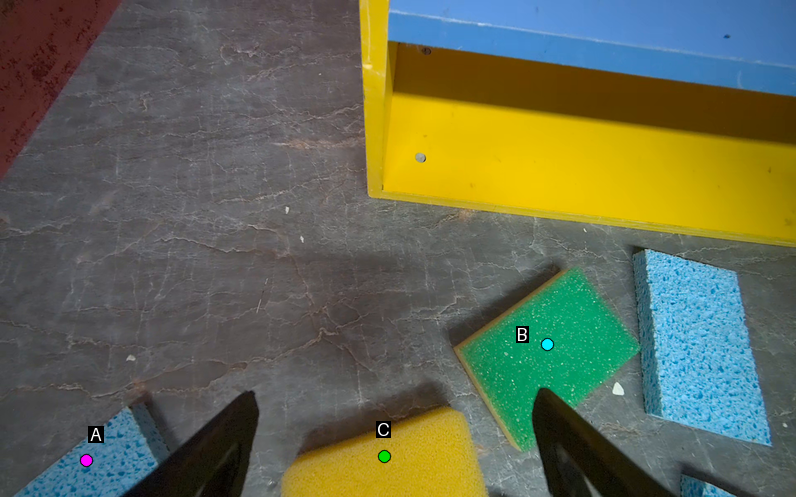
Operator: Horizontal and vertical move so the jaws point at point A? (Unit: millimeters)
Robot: Left: 178 mm, down: 89 mm.
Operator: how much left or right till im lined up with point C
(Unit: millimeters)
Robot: Left: 5 mm.
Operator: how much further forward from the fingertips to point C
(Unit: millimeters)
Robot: Approximately 33 mm.
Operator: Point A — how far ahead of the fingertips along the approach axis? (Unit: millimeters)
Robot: Approximately 34 mm.
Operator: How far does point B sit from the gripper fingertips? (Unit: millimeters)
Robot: Approximately 150 mm.
